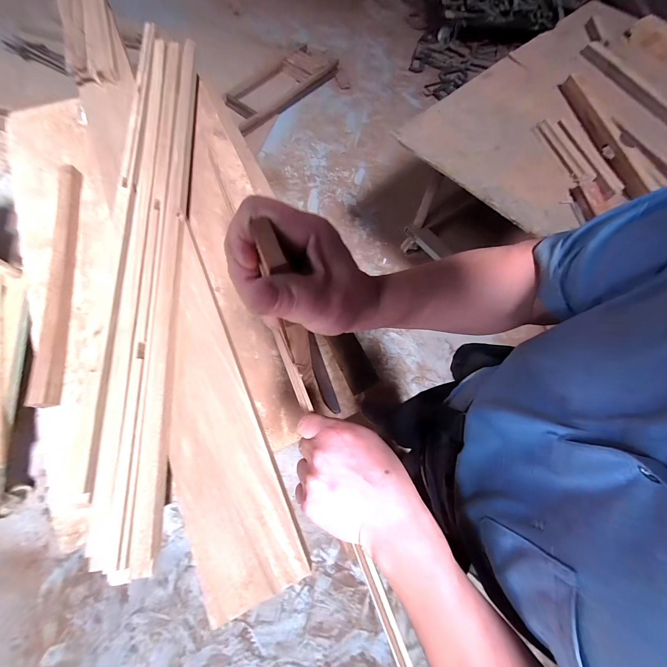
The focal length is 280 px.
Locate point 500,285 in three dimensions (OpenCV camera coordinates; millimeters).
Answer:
(160, -46, 272)

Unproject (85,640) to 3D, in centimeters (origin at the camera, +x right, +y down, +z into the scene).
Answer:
(-85.8, 106.1, 97.9)

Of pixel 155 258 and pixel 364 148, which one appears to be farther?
pixel 364 148

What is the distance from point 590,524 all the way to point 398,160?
1987 mm

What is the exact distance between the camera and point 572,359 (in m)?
0.210

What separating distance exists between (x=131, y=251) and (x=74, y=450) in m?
0.386

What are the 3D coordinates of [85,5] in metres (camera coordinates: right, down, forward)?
(-0.749, -0.994, 0.857)

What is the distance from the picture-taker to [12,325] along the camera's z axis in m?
1.132

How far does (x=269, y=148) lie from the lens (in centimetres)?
177.2

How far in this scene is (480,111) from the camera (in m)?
0.941

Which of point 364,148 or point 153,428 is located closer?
point 153,428

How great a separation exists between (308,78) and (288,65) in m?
0.140

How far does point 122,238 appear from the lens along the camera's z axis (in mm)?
597

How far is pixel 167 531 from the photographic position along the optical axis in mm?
1098

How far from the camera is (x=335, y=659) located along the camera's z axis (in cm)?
97.5

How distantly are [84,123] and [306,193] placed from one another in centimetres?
104.5

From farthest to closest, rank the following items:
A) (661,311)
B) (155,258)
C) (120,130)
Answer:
(120,130), (155,258), (661,311)

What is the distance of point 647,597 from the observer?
131 millimetres

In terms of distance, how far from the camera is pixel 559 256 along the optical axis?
0.255 m

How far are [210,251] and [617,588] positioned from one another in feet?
2.580

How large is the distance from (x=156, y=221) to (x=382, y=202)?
4.239 ft

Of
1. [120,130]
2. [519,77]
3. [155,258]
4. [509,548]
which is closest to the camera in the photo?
[509,548]

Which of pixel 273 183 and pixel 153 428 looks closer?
pixel 153 428
